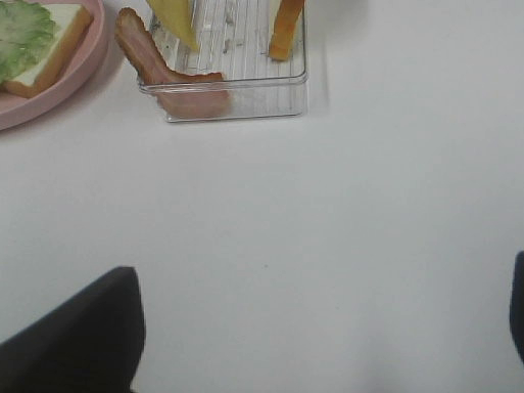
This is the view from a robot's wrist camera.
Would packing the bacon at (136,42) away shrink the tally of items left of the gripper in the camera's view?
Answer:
Yes.
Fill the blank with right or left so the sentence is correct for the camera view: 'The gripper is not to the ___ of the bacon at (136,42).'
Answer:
Left.
